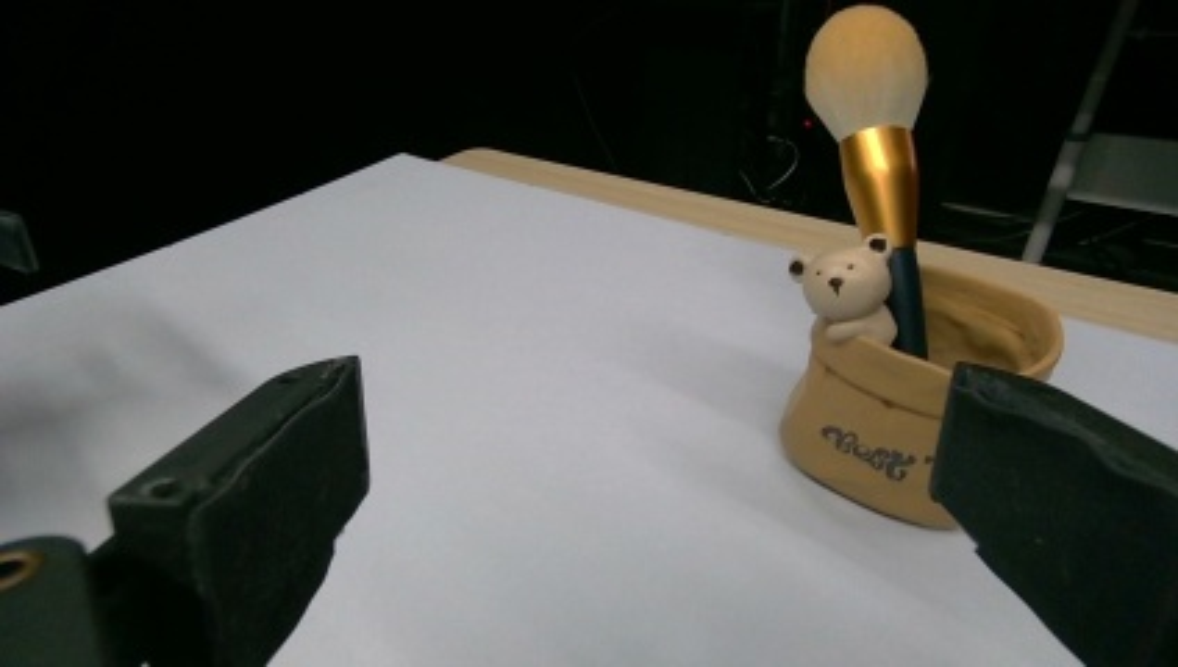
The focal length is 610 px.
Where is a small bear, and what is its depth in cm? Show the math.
Position in the image: (845, 276)
Edges: (839, 250), (845, 336)
Apparent size = sqrt((845 - 839)^2 + (336 - 250)^2) = 86 px
Actual size: about 2.9 cm
Distance = focal length * actual size / apparent size = 610 * 2.9 / 86 = 20.6 cm
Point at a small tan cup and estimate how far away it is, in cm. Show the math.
Position in the image: (859, 423)
Edges: (857, 501), (968, 277)
Apparent size = sqrt((968 - 857)^2 + (501 - 277)^2) = 250 px
Actual size: about 9.6 cm
Distance = focal length * actual size / apparent size = 610 * 9.6 / 250 = 23.4 cm
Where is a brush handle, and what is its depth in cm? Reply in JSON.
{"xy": [907, 301], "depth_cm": 21.8}
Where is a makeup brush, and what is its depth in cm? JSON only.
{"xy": [865, 59], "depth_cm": 21.9}
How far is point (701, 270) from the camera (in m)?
0.400
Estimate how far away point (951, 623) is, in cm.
19.8
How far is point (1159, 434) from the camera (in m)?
0.253
